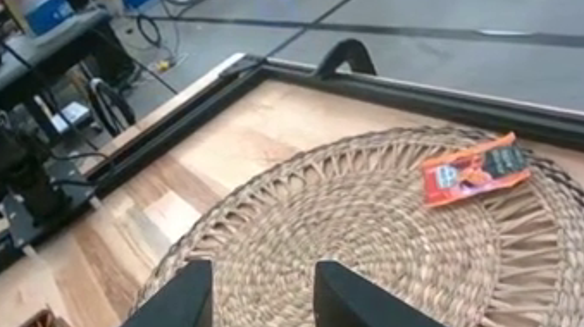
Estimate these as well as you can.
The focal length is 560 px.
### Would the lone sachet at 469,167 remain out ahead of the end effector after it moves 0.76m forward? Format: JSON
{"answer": false}

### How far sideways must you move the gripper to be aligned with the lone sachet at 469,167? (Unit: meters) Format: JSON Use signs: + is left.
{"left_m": -0.195}

